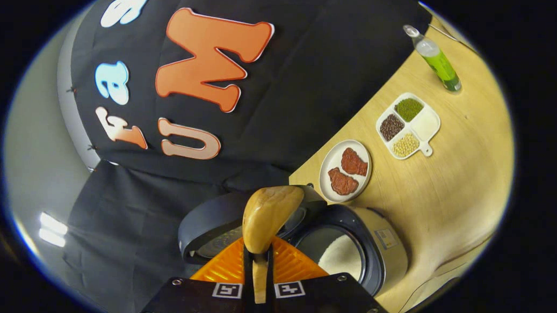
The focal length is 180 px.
<question>Find the depth of the spot at x=353, y=104. Use centimeters.</question>
<answer>Roughly 52.8 cm</answer>
<question>Which has the lower depth value, the spot at x=157, y=166 or the spot at x=319, y=79?</question>
<answer>The spot at x=319, y=79</answer>
<question>If I drew a straight line from the plate near x=345, y=171 to the spot at x=309, y=122, how long would it be (centimeters)?</question>
<answer>Roughly 23.3 cm</answer>
<question>How do the plate near x=345, y=171 and the spot at x=265, y=69 compare, which is closer to the camera?</question>
<answer>The spot at x=265, y=69</answer>
